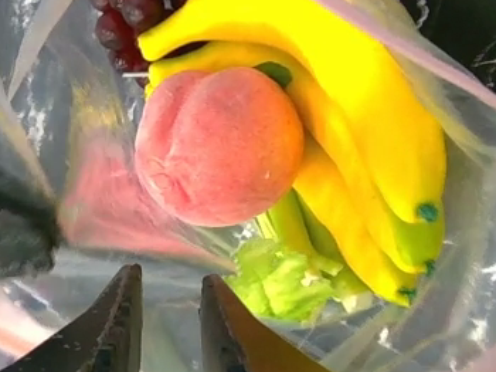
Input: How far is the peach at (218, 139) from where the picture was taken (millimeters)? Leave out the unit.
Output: 222
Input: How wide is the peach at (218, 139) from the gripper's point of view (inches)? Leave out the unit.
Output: 2.8
